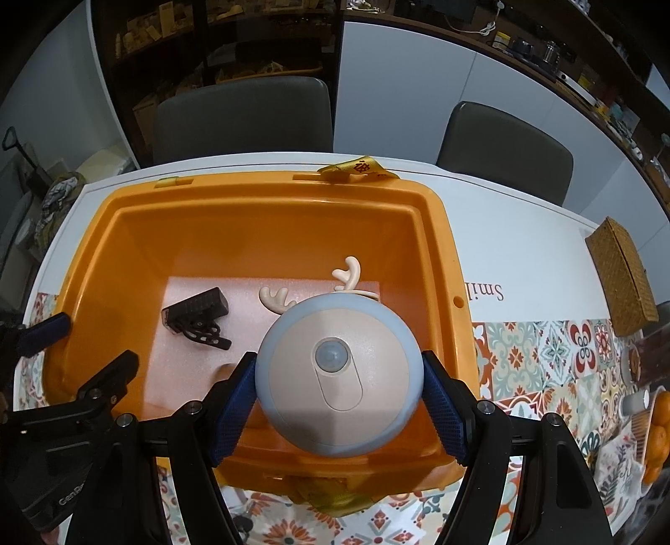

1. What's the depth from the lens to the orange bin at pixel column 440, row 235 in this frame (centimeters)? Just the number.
15.6
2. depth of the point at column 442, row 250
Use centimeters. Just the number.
15.0
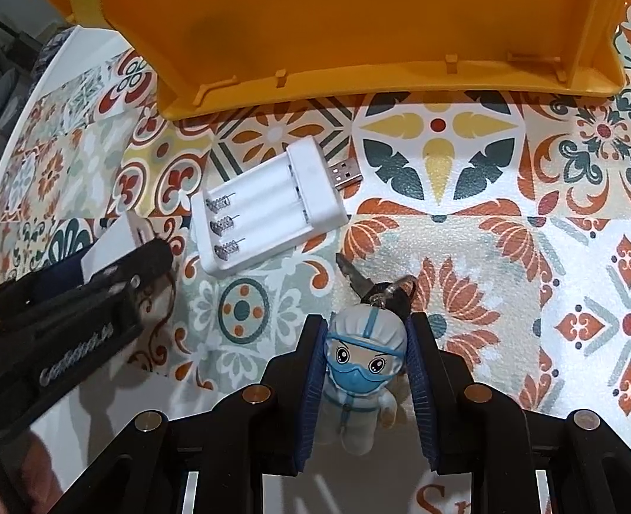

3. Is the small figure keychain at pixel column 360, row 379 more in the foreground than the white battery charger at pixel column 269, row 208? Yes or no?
Yes
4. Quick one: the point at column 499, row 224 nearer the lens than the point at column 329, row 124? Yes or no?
Yes
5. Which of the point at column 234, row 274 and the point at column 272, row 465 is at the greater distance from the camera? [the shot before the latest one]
point at column 234, row 274
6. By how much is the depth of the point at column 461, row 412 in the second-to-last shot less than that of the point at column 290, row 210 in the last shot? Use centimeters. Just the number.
10.8
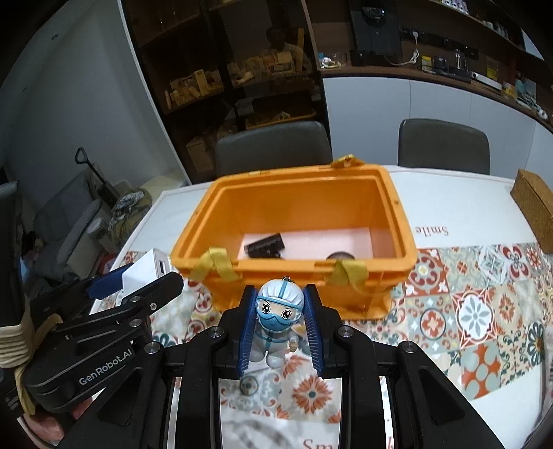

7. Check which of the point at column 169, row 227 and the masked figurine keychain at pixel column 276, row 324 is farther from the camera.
point at column 169, row 227
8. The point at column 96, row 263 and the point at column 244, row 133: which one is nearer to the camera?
point at column 244, row 133
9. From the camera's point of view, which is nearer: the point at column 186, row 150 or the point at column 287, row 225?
point at column 287, row 225
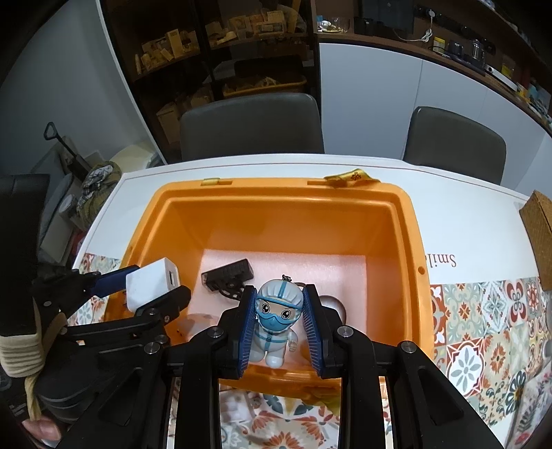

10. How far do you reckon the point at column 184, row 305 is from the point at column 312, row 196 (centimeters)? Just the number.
15.8
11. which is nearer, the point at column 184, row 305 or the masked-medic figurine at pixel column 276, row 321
masked-medic figurine at pixel column 276, row 321
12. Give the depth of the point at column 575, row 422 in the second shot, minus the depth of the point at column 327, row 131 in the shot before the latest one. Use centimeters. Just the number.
-81.0
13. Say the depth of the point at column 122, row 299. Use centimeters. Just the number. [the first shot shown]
18.5
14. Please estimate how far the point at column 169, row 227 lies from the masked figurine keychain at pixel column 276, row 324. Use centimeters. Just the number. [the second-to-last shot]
56.6
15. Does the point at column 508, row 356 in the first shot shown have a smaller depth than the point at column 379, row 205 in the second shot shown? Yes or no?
No
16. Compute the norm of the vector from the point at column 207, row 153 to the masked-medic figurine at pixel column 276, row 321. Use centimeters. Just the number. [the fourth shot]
53.8
